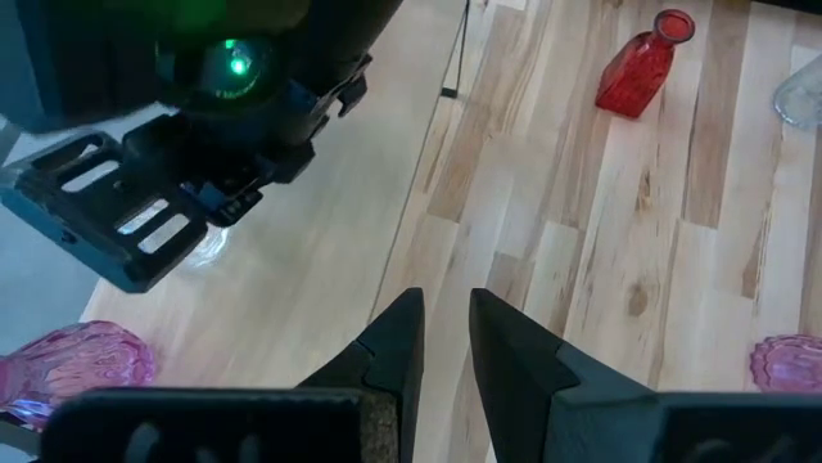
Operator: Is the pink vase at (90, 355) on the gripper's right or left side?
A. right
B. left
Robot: B
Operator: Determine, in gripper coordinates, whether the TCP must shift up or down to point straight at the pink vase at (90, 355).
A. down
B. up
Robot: A
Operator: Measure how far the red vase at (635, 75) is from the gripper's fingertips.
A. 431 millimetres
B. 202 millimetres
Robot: A
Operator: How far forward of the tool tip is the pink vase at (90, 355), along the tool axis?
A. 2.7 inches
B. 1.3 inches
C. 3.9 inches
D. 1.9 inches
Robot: C
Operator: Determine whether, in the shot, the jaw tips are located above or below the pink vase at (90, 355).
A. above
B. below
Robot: A
